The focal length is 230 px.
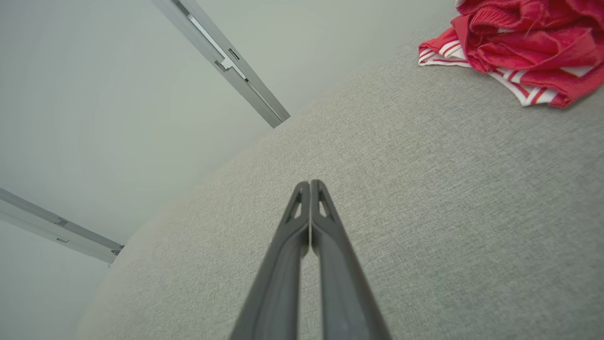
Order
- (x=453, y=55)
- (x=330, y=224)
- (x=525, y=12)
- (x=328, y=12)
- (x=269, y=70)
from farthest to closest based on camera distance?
(x=269, y=70) → (x=328, y=12) → (x=453, y=55) → (x=525, y=12) → (x=330, y=224)

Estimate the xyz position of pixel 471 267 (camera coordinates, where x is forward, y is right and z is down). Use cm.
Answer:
(14.0, 10.4, 6.0)

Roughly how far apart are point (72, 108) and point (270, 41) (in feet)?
2.10

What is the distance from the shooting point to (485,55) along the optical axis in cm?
20.6

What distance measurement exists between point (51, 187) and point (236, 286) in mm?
1097

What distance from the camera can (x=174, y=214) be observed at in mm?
482

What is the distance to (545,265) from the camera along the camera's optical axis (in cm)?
12.1

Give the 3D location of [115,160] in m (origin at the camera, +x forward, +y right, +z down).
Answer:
(0.815, -0.656, -0.028)

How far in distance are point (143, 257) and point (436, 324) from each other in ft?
1.62

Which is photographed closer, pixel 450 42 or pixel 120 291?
pixel 450 42

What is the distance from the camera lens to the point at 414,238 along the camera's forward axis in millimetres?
168

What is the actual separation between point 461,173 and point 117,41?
31.61 inches

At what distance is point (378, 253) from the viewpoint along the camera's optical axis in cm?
17.6

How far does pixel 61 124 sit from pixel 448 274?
1.05 metres

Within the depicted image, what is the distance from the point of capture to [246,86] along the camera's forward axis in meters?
0.69

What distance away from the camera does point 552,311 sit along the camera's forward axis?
0.362ft

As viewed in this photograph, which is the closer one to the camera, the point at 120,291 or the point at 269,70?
the point at 120,291

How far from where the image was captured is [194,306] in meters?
0.26

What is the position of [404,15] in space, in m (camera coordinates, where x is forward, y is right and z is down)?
(0.605, 0.273, -0.402)

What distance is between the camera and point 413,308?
14.6 cm

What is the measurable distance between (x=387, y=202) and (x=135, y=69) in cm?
75.5

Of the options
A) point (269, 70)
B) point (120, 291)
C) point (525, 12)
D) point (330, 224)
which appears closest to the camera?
point (330, 224)

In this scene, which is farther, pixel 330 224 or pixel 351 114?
pixel 351 114
